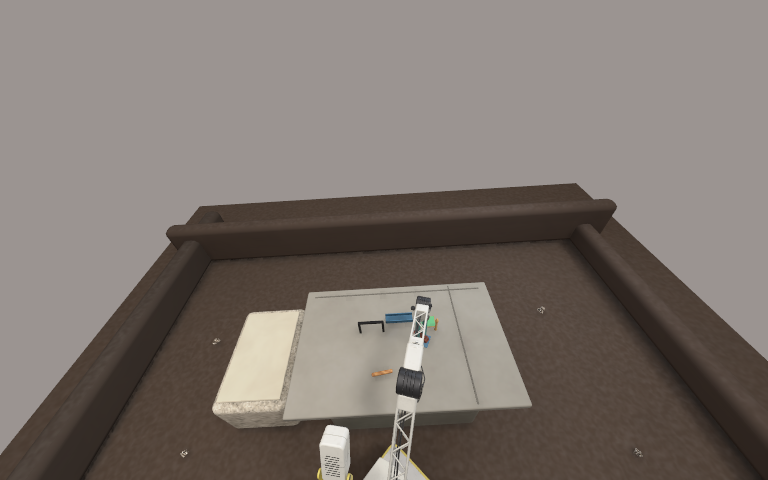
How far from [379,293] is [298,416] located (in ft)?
3.497

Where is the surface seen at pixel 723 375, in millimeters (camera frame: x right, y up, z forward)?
(2785, -1112, 2220)

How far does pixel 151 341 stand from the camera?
284.2 cm

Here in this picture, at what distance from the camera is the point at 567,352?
8.973 ft

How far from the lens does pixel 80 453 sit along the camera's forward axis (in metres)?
2.148

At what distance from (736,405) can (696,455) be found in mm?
494

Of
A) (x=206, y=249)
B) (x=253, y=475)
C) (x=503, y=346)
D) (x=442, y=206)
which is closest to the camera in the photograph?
(x=503, y=346)

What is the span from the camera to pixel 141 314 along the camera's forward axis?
280.1cm

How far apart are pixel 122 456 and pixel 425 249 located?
3.661m

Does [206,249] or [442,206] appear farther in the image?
[442,206]

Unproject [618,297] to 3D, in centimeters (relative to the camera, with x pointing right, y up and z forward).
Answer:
(267.6, -65.6, 308.8)

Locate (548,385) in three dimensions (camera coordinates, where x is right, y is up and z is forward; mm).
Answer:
(1532, -1355, 2520)

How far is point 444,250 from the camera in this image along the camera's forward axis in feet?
12.741

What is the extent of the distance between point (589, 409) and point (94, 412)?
4.220 m

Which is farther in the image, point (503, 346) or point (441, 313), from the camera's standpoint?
point (441, 313)

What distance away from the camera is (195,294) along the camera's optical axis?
3519 mm

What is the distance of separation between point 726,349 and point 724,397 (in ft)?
2.877

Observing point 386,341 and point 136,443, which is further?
point 136,443

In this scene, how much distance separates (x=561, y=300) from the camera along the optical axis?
125.28 inches

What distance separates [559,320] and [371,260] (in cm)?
234.9

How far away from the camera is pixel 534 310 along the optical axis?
122.16 inches

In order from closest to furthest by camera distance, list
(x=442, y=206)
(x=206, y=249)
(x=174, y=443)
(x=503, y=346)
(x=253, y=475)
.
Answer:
1. (x=503, y=346)
2. (x=253, y=475)
3. (x=174, y=443)
4. (x=206, y=249)
5. (x=442, y=206)

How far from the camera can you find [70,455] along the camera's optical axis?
6.831 feet
